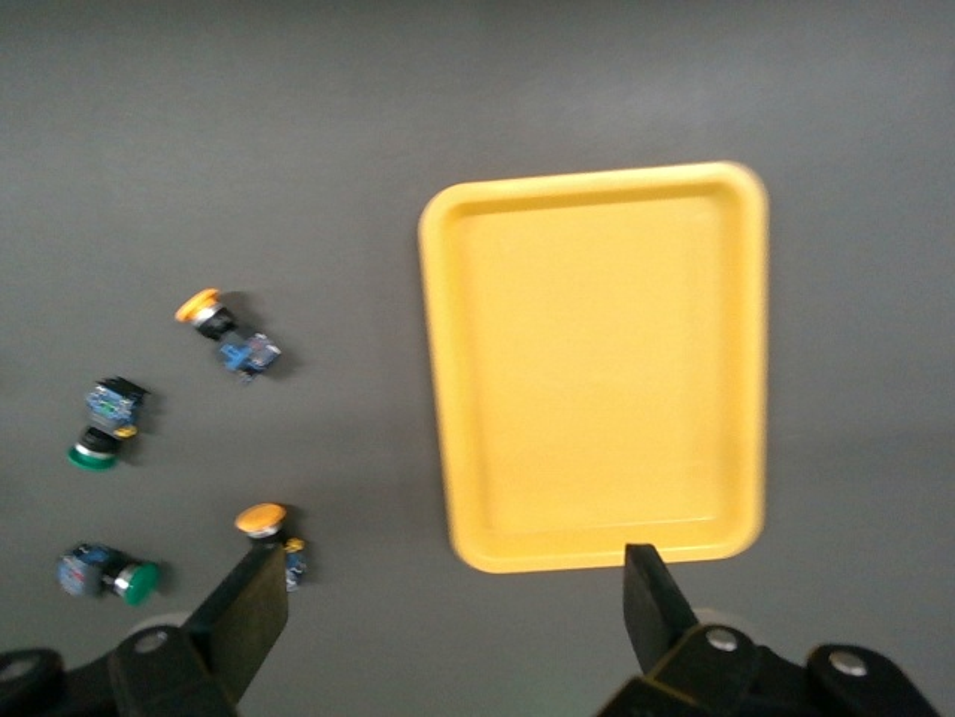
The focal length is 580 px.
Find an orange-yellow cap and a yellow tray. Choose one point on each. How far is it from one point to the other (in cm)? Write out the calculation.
Orange-yellow cap: pixel (206, 298), depth ≈ 47.4 cm
Yellow tray: pixel (594, 299), depth ≈ 48.6 cm
Offset across the image ≈ 32.2 cm
Depth offset = 48.6 - 47.4 = 1.2 cm
Distance = √(offset across the image² + depth offset²) = √(32.2² + 1.2²) = 32.2 cm
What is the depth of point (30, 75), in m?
0.467
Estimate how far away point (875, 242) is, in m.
0.469
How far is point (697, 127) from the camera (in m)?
0.455
